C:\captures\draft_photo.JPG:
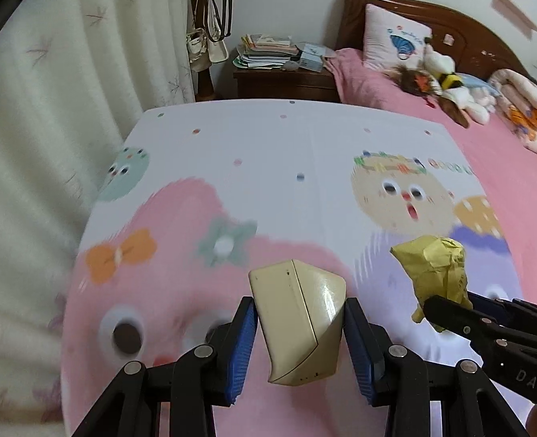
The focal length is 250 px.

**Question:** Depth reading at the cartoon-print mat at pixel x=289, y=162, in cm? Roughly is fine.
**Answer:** around 32 cm

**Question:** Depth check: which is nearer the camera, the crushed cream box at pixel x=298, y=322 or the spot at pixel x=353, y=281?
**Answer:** the crushed cream box at pixel x=298, y=322

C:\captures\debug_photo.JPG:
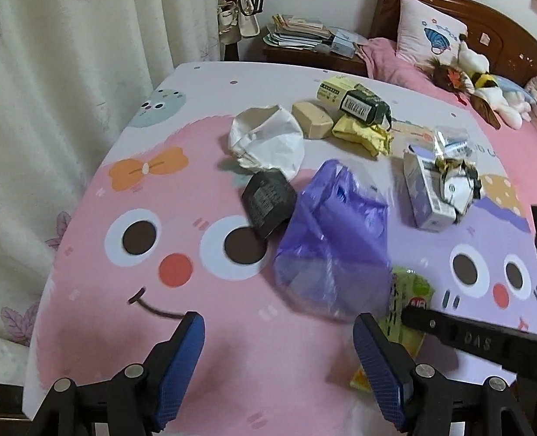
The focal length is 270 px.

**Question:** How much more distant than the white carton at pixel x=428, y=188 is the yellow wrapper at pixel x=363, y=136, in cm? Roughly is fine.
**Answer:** around 5 cm

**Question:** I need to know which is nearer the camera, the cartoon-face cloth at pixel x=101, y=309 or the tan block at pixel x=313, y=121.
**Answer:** the cartoon-face cloth

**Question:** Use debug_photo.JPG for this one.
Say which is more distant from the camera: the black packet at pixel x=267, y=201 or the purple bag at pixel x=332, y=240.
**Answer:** the black packet

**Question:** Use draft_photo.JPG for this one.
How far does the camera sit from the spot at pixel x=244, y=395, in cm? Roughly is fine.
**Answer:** around 17 cm

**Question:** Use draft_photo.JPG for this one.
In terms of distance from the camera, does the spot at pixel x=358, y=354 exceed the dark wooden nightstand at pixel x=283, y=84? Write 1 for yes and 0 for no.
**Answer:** 0

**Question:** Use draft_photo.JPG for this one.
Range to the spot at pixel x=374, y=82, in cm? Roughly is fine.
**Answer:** around 82 cm

